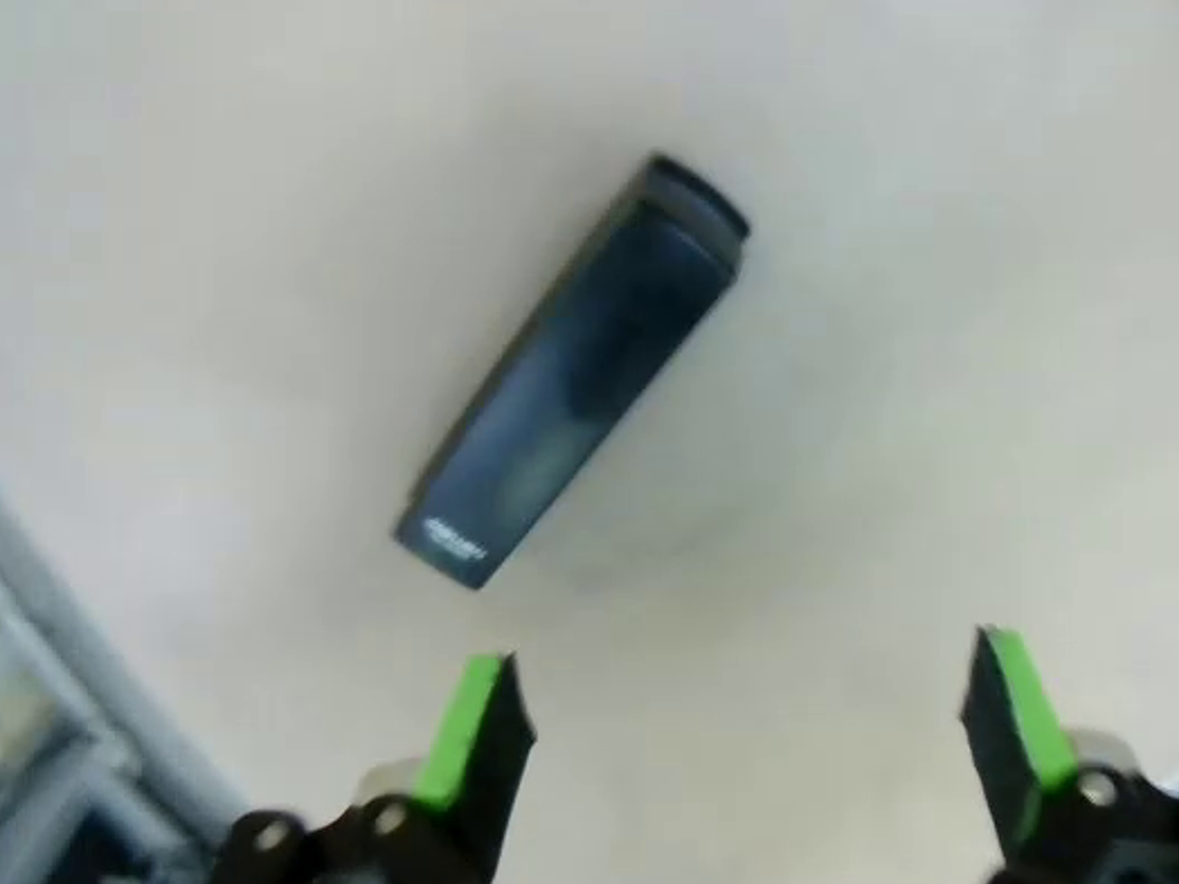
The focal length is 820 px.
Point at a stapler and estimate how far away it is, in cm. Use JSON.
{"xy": [574, 370], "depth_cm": 17.7}
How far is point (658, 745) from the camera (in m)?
0.269
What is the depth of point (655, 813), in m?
0.280
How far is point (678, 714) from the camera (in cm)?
26.4
